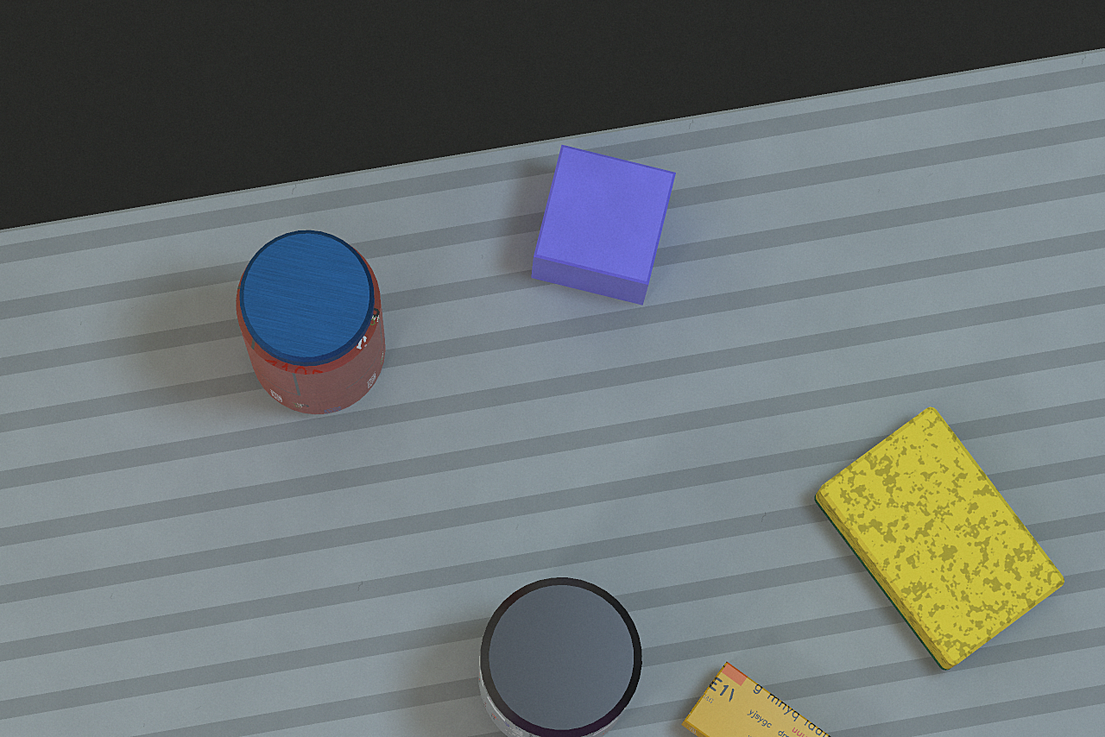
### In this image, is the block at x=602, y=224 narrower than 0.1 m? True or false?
true

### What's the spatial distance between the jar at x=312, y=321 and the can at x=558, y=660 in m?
0.19 m

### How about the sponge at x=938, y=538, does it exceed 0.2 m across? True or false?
false

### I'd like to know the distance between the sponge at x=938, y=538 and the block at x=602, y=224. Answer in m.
0.22 m

